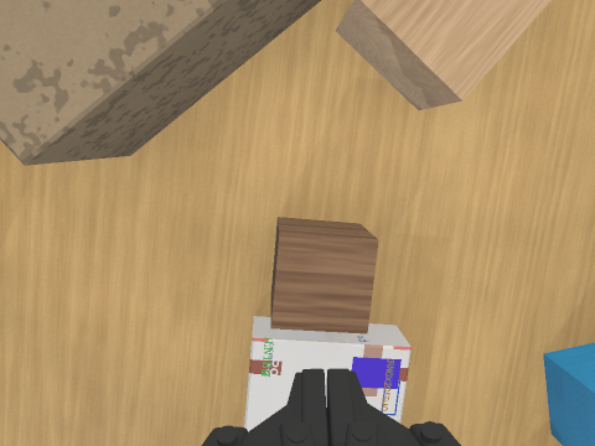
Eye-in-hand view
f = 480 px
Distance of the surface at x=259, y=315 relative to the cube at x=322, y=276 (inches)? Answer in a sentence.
They're about 1.9 inches apart.
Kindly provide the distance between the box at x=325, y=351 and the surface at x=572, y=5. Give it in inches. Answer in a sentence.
They're about 6.5 inches apart.
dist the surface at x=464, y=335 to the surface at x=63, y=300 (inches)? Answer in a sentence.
It's about 6.5 inches.
